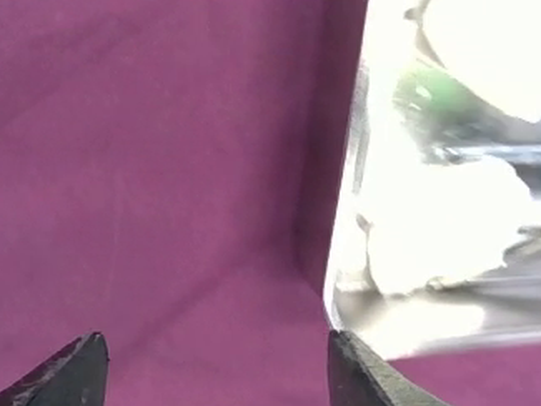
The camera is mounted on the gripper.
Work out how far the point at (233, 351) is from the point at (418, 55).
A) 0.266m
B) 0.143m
B
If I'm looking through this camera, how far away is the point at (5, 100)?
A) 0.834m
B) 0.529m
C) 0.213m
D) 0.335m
C
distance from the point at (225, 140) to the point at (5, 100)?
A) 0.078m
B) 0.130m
A
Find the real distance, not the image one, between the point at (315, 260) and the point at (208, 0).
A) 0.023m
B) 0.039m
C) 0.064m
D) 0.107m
D
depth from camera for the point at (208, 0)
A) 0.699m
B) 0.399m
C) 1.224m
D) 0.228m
D
